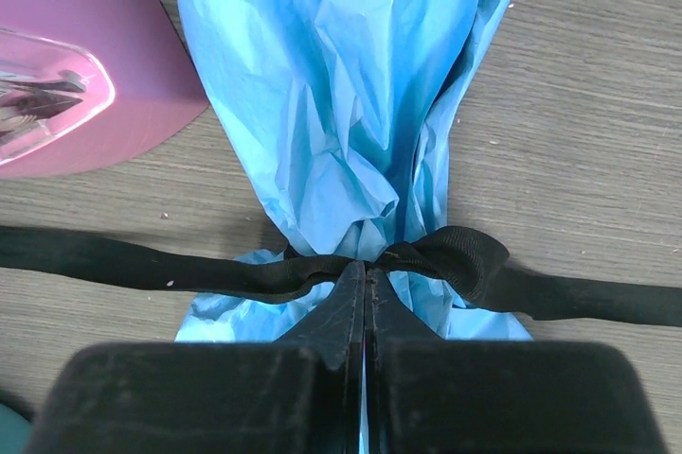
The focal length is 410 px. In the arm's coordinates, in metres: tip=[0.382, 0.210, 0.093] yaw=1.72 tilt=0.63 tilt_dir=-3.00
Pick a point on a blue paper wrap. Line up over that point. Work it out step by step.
Blue paper wrap: pixel (336, 76)
Going straight down, the gripper lands at: (367, 223)
Gap right in the picture ≈ -0.009 m
Gap up in the picture ≈ 0.068 m
Picture right, in the arm's axes = (cos(yaw), sin(yaw)) = (cos(1.72), sin(1.72)) = (-0.149, 0.989)
Picture up, in the arm's axes = (-sin(yaw), cos(yaw)) = (-0.989, -0.149)
Move = gap right · picture right + gap up · picture up = -0.009 · (-0.149, 0.989) + 0.068 · (-0.989, -0.149) = (-0.066, -0.019) m
Target = tip + move = (0.382, 0.210) + (-0.066, -0.019) = (0.316, 0.191) m
Length of the move = √((-0.066)² + (-0.019)²) = 0.069 m
Lined up already (within 0.02 m)? 0.069 ≥ 0.02, so no
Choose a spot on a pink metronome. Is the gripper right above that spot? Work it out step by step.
Pink metronome: pixel (85, 85)
Going straight down, the gripper lands at: (367, 223)
Gap right in the picture ≈ -0.096 m
Gap up in the picture ≈ 0.066 m
Picture right, in the arm's axes = (cos(yaw), sin(yaw)) = (cos(1.72), sin(1.72)) = (-0.149, 0.989)
Picture up, in the arm's axes = (-sin(yaw), cos(yaw)) = (-0.989, -0.149)
Move = gap right · picture right + gap up · picture up = -0.096 · (-0.149, 0.989) + 0.066 · (-0.989, -0.149) = (-0.051, -0.105) m
Target = tip + move = (0.382, 0.210) + (-0.051, -0.105) = (0.331, 0.105) m
Length of the move = √((-0.051)² + (-0.105)²) = 0.117 m
Lined up (within 0.02 m)? 0.117 ≥ 0.02, so no
